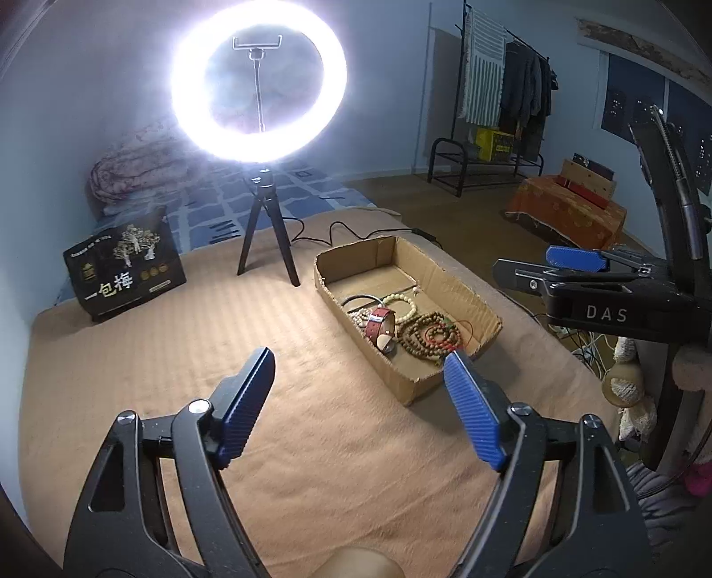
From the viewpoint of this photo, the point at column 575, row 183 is 129.4 centimetres away.
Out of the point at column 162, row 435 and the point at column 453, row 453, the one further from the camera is the point at column 453, row 453.
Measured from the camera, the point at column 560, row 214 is 122.6 centimetres away.
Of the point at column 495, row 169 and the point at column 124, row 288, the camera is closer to the point at column 124, row 288.
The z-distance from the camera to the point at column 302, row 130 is 37.2 centimetres.
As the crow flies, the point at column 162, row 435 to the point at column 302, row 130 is 42.0 centimetres.
